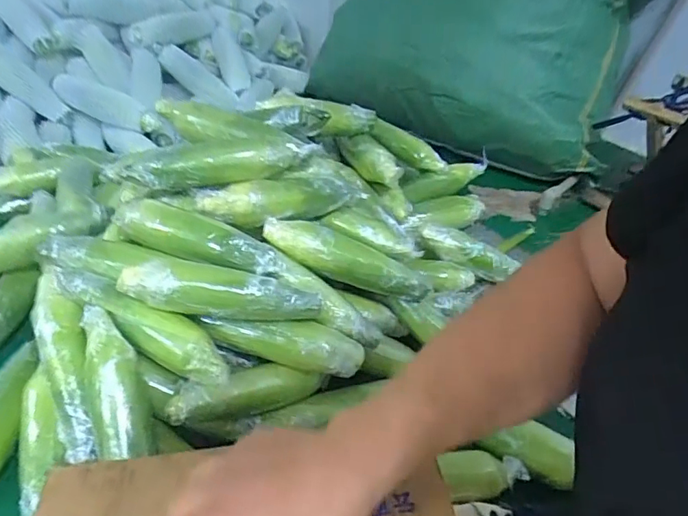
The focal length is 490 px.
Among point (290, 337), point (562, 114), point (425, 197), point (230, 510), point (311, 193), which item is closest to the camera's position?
point (230, 510)

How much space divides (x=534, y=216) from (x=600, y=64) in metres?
0.351

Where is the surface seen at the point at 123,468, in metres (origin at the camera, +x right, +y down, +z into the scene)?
(-0.165, 0.158, 0.368)

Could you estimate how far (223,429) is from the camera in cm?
58.1

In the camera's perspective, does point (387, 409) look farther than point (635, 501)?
No

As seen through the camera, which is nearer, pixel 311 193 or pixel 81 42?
pixel 311 193

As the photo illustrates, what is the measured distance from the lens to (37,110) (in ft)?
3.522

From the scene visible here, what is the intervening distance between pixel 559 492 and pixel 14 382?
25.64 inches

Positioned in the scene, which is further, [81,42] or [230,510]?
[81,42]

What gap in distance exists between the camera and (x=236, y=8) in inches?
58.90

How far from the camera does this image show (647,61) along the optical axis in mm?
1192

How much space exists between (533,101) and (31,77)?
41.82 inches

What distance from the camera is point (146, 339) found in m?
0.547

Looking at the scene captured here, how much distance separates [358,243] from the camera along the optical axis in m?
0.671

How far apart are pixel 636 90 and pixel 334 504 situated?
1.313m

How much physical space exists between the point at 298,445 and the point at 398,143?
0.762 meters

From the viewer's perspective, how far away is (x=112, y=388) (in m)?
0.507

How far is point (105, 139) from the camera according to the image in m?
1.118

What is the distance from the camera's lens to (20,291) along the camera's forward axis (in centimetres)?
68.3

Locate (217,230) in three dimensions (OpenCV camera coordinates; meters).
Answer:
(-0.151, -0.033, 0.587)

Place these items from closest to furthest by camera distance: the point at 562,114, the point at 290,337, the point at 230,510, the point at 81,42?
the point at 230,510
the point at 290,337
the point at 562,114
the point at 81,42

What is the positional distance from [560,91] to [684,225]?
860mm

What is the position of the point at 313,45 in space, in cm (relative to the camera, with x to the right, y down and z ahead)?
(-12.7, -89.7, 207.7)
